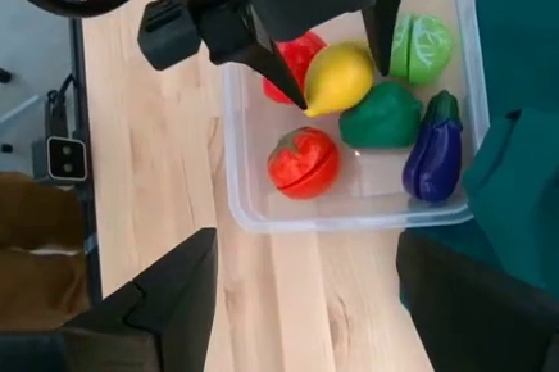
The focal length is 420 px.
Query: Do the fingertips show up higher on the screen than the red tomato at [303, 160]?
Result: No.
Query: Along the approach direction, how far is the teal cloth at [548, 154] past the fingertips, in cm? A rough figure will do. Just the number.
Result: 9
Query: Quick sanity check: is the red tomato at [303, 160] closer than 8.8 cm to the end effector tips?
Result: No.
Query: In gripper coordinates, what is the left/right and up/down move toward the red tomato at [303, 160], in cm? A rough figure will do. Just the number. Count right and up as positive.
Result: +2, -4
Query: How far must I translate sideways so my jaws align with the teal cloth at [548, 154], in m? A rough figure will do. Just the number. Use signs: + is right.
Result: +0.12
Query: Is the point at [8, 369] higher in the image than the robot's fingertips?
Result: No.
